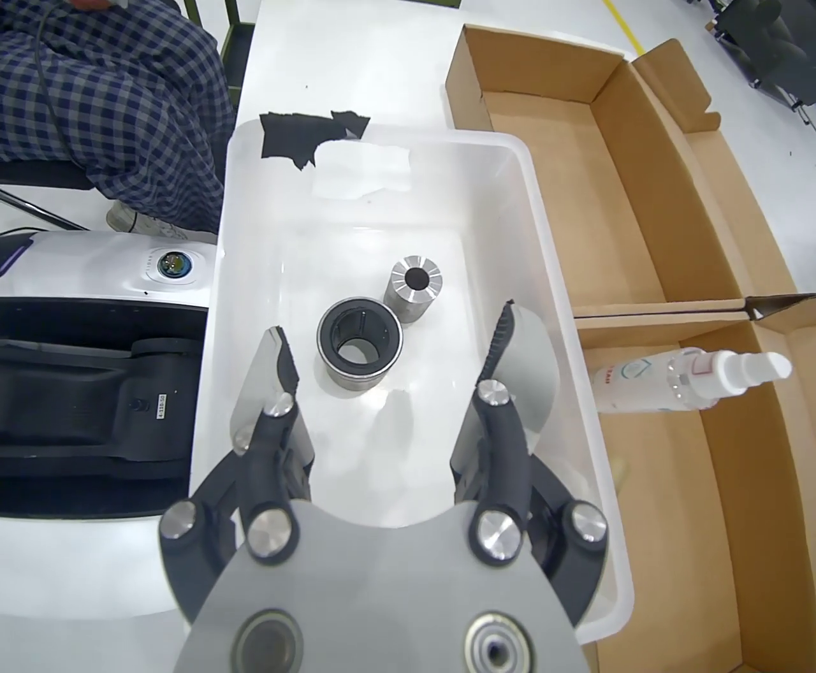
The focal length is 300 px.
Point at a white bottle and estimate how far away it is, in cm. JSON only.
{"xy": [684, 379], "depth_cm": 17.2}
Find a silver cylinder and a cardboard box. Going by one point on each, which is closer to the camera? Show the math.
Silver cylinder: pixel (415, 283), depth ≈ 22.0 cm
Cardboard box: pixel (670, 255), depth ≈ 29.7 cm
Depths: 22.0 < 29.7
Closer: silver cylinder
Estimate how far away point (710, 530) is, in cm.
24.2
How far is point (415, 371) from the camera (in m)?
0.251
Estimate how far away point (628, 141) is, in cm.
33.0
